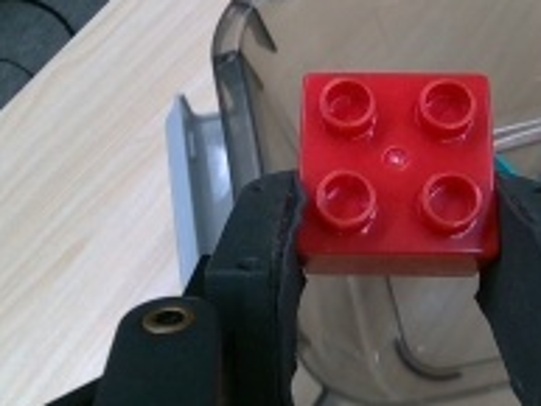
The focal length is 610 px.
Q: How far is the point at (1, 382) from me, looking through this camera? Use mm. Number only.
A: 323
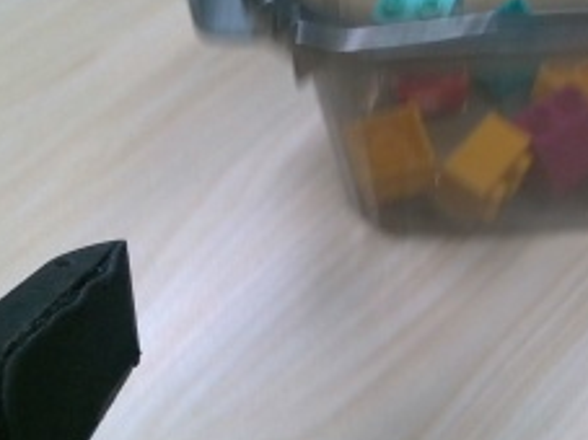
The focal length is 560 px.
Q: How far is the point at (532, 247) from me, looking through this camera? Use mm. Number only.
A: 228
